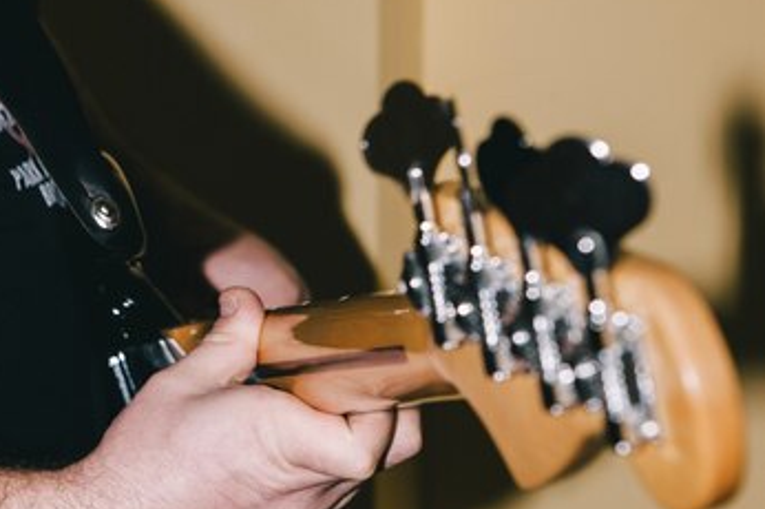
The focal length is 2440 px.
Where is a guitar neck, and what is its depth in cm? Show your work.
Location: (346, 355)
Edges: (166, 335), (472, 348)
Span in pixels = √((472 - 166)² + (348 - 335)²) = 306 px
Actual span ≈ 13.3 cm
Distance = focal length × actual span / span in pixels = 2440 × 13.3 / 306 = 106.1 cm
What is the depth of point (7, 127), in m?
1.289
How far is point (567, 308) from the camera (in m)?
0.942
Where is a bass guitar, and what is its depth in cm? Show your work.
Location: (489, 333)
Edges: (118, 390), (701, 297)
Span in pixels = √((701 - 118)² + (390 - 297)²) = 590 px
Actual span ≈ 23.4 cm
Distance = focal length × actual span / span in pixels = 2440 × 23.4 / 590 = 96.8 cm
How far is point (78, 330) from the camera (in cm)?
127.9
